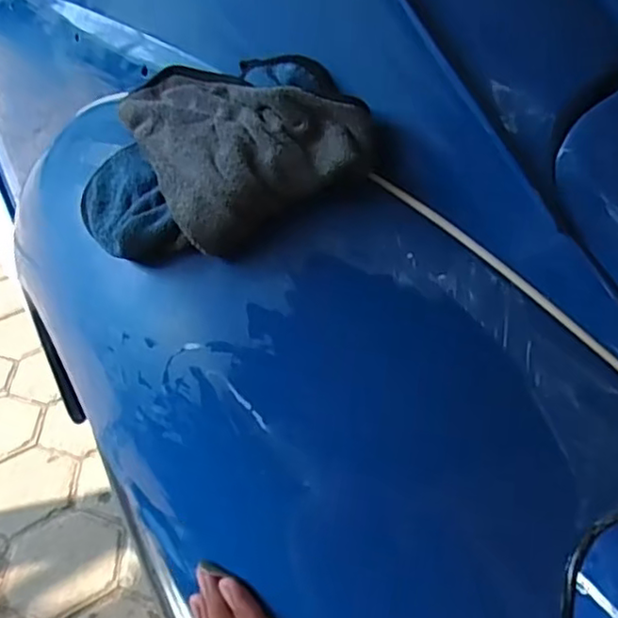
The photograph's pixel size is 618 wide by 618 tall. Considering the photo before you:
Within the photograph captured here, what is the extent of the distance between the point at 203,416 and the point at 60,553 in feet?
2.810

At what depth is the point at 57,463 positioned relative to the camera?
1.263 metres

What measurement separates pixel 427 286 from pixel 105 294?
227 mm

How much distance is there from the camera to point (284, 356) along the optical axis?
1.305ft

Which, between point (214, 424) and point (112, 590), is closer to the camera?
point (214, 424)

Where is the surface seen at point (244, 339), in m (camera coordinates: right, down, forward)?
(-0.041, 0.019, 0.404)

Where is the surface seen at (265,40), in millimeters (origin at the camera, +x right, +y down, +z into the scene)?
(-33, -201, 479)

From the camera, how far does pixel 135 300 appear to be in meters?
0.436

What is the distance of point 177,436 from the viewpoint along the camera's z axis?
1.341ft

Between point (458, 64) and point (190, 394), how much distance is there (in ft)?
0.884

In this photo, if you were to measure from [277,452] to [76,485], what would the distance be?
955mm

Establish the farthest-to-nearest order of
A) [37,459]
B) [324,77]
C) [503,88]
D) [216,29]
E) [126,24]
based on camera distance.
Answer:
1. [37,459]
2. [126,24]
3. [216,29]
4. [324,77]
5. [503,88]

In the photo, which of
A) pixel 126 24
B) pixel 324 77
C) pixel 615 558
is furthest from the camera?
pixel 126 24

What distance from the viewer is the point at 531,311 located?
1.370 feet

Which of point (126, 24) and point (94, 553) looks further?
point (94, 553)

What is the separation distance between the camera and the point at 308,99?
0.428 m

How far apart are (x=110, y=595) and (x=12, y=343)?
74.0 cm

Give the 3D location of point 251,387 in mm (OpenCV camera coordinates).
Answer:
(-36, 49, 394)

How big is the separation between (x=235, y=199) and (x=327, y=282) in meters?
0.078

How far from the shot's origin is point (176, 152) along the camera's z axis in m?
0.449

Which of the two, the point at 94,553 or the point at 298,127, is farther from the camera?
the point at 94,553

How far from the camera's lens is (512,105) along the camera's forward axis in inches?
15.79

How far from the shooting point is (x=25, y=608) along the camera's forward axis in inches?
40.45
